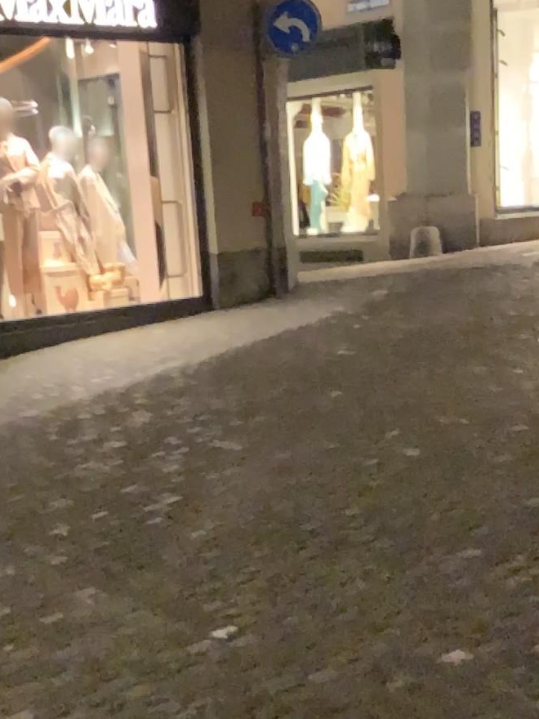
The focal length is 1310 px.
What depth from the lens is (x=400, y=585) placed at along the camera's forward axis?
4126mm

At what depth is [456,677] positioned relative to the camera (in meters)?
3.39

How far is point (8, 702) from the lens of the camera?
3709 mm

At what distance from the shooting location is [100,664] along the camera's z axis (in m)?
3.90

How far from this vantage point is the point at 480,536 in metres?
4.45
